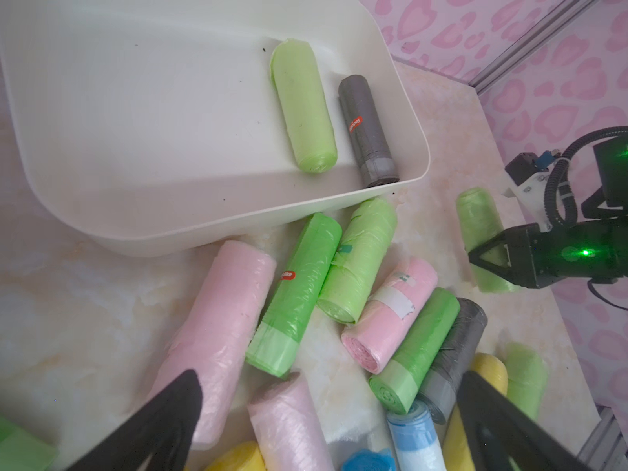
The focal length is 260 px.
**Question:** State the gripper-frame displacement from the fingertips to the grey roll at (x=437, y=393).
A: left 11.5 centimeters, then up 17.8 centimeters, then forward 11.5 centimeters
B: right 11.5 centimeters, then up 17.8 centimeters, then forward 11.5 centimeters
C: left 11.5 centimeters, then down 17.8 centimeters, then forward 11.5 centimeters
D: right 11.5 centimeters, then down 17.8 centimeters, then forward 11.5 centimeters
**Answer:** D: right 11.5 centimeters, then down 17.8 centimeters, then forward 11.5 centimeters

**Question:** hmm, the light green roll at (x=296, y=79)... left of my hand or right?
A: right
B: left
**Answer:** B: left

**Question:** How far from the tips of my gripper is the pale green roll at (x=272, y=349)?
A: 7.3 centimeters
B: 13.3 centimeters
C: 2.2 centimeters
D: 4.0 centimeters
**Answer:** B: 13.3 centimeters

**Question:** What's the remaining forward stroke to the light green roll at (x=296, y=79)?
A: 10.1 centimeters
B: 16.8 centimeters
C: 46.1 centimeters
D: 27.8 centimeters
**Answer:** D: 27.8 centimeters

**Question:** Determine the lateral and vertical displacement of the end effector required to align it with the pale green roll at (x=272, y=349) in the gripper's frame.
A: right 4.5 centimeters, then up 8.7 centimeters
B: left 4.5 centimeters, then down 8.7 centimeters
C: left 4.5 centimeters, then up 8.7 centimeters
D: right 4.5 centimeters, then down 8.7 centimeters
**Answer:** B: left 4.5 centimeters, then down 8.7 centimeters

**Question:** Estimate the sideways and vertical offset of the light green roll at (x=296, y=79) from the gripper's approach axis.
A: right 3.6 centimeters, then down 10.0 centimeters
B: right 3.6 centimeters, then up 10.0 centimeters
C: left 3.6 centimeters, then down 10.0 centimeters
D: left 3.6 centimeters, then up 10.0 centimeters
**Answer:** D: left 3.6 centimeters, then up 10.0 centimeters

